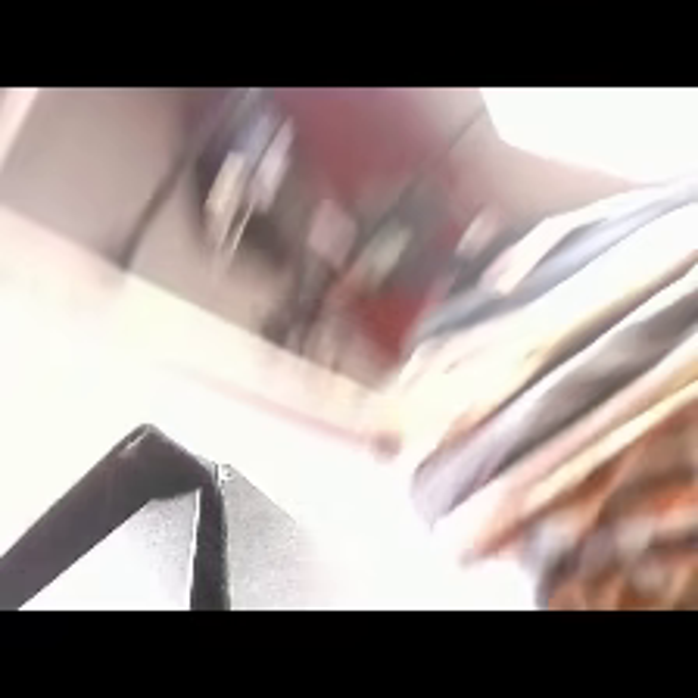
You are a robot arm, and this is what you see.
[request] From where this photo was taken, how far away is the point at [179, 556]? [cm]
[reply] The depth is 11.7 centimetres.
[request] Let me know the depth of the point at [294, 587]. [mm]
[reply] The point at [294, 587] sits about 105 millimetres away.
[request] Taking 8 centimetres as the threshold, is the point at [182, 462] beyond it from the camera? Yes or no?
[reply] Yes.
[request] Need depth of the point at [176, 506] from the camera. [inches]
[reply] I'd say 5.3 inches.
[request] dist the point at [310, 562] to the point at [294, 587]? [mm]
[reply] Approximately 9 millimetres.
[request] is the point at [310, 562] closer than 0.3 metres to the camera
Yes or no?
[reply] Yes.
